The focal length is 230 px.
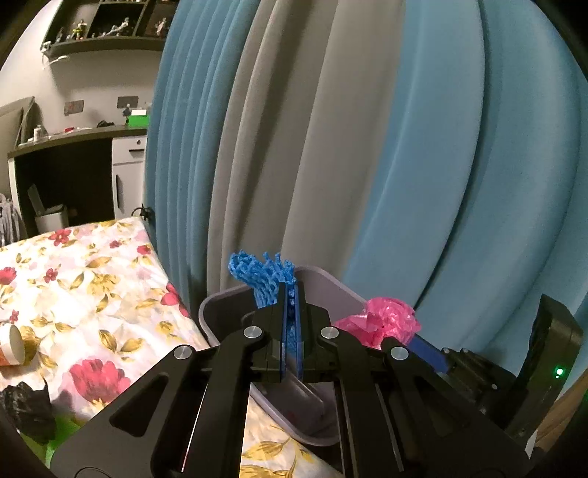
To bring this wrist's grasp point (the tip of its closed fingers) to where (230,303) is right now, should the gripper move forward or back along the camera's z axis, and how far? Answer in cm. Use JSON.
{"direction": "forward", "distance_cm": 16.6}

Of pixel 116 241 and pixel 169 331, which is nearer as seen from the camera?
pixel 169 331

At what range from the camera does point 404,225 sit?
27.7cm

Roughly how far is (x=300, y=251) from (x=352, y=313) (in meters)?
0.143

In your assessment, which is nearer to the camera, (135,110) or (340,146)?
(340,146)

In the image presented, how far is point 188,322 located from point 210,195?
292 mm

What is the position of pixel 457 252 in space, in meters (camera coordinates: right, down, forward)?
(0.211, 0.023, 0.227)

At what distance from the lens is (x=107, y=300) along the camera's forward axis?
243 millimetres

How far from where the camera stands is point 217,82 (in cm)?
35.8

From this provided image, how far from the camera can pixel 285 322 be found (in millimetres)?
90

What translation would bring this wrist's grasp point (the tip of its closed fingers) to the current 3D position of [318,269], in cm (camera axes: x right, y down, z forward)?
(4.8, 2.7, 26.1)

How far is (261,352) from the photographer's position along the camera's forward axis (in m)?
0.073

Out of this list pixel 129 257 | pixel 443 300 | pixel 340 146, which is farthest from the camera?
pixel 129 257

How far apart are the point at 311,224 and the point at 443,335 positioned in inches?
10.88

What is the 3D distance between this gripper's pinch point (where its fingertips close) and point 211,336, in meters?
0.146

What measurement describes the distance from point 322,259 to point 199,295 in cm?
42.6

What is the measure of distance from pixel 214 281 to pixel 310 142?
1.335 ft

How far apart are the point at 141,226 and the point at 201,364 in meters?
0.488

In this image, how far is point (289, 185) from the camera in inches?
15.19

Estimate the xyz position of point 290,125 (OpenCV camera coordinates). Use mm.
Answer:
(-1, -183, 343)

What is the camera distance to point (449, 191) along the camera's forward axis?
22.3 cm

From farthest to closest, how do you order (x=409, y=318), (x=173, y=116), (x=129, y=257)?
1. (x=173, y=116)
2. (x=129, y=257)
3. (x=409, y=318)

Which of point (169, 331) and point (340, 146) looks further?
point (340, 146)

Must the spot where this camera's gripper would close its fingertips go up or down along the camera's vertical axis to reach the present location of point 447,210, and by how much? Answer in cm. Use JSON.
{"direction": "up", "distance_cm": 6.5}

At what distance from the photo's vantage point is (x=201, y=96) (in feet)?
1.403

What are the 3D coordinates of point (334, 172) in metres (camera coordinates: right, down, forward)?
(0.065, -0.095, 0.329)

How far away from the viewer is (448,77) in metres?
0.176
